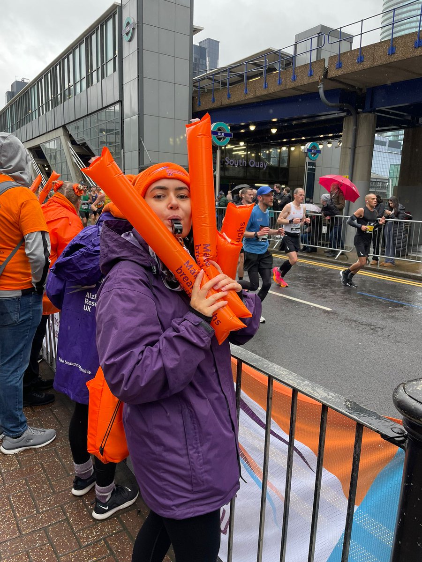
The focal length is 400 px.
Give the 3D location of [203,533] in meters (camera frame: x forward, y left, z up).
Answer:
(1.45, 0.03, -0.91)

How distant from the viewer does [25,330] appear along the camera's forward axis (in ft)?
9.48

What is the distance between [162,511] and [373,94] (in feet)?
58.5

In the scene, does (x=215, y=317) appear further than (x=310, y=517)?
No

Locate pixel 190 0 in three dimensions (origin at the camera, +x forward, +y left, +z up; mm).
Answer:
(21844, 1129, 15214)

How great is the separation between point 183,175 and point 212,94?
22698mm

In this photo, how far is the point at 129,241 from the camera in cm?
143

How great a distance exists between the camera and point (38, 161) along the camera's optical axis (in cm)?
3962

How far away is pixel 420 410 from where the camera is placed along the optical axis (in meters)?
1.03

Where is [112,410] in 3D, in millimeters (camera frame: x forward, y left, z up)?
(1817, 444, -586)

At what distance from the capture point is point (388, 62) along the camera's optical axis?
13062 millimetres

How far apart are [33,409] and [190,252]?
2.68m

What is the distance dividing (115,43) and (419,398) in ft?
87.2

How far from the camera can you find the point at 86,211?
18.2 meters

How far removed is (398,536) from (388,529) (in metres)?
0.48

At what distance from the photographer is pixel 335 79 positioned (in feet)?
49.8

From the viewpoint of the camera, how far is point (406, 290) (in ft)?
29.4

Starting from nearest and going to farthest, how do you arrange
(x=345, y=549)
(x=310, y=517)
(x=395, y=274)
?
(x=345, y=549) → (x=310, y=517) → (x=395, y=274)

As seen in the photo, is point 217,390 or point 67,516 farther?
point 67,516

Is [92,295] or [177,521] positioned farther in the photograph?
[92,295]

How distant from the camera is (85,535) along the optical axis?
7.46ft

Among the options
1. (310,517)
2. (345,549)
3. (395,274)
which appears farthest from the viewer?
(395,274)

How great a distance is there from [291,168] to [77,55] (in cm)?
1899
